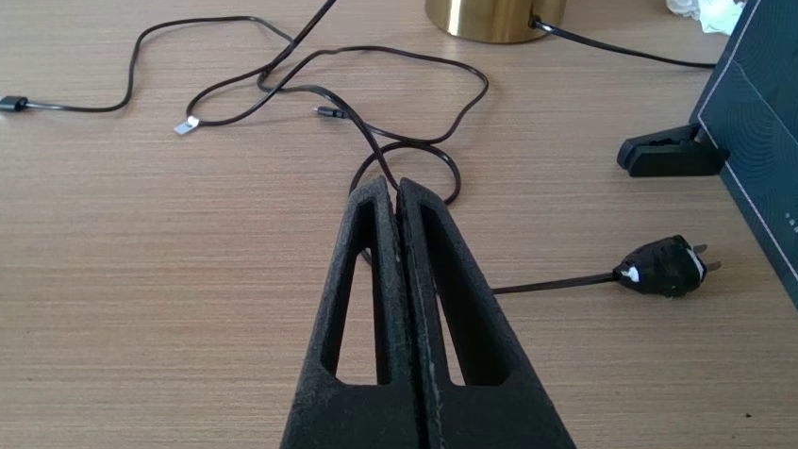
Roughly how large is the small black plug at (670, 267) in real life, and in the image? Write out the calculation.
Actual size ~ 4.6 cm
Endpoints: (623, 286), (699, 256)
Size in the image = sqrt((699 - 623)**2 + (286 - 256)**2) = 82 px
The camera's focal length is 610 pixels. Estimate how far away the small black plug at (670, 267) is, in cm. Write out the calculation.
Distance from the camera = focal length * actual size / size in the image = 610 * 4.6 / 82 = 34.2 cm
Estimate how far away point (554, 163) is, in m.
0.413
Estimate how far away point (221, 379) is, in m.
0.307
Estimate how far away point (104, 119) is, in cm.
45.4
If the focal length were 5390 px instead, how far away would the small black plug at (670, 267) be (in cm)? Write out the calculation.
Distance from the camera = focal length * actual size / size in the image = 5390 * 4.6 / 82 = 302.4 cm
